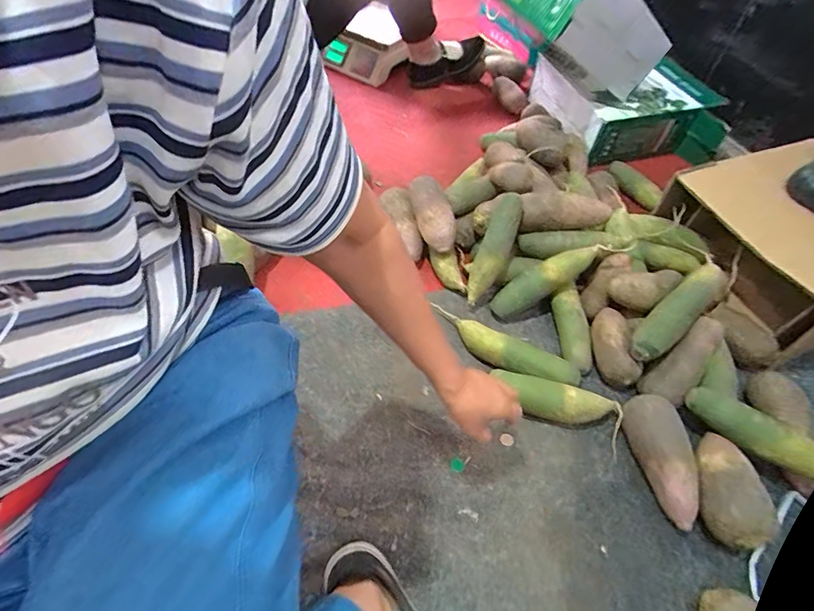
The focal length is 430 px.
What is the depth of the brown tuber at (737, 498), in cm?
57.9
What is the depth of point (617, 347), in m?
0.680
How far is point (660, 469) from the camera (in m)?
0.574
